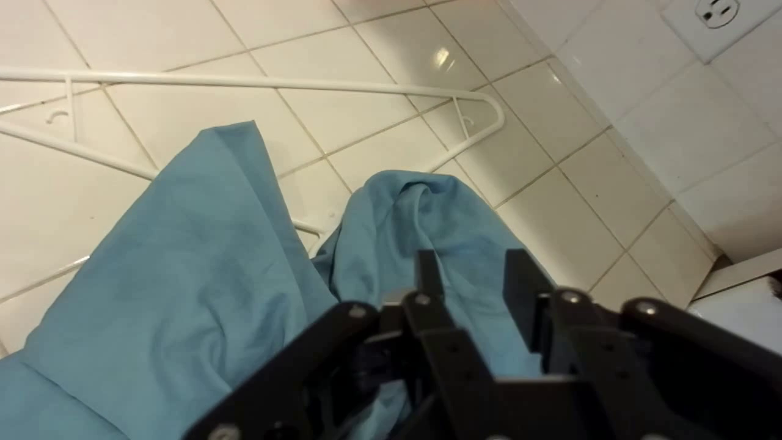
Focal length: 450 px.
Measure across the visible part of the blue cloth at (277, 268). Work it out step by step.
Physical size ≈ 28.2 cm
Opposite edges: (50, 309), (506, 228)
Size in pixels = sqrt((506 - 50)^2 + (309 - 228)^2) = 463 px
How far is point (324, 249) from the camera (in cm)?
30.5
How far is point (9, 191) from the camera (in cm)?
25.8
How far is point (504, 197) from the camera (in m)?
0.420
